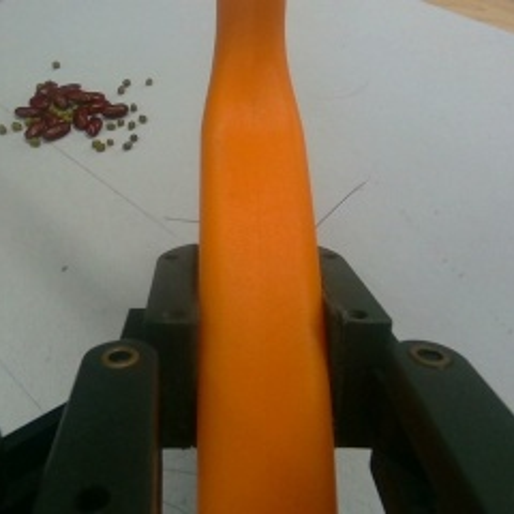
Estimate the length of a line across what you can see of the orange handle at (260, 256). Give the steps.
Real size ≈ 2.3 cm
Endpoints: (200, 256), (318, 256)
Size in pixels = 318 − 200 = 118 px
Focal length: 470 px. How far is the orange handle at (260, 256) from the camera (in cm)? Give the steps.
Depth = focal length × real size ÷ size in pixels = 470 × 2.3 ÷ 118 = 9.2 cm
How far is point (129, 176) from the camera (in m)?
0.244
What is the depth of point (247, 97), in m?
0.111
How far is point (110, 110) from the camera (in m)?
0.272
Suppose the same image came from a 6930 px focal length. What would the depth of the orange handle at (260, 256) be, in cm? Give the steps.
Depth = focal length × real size ÷ size in pixels = 6930 × 2.3 ÷ 118 = 135.1 cm
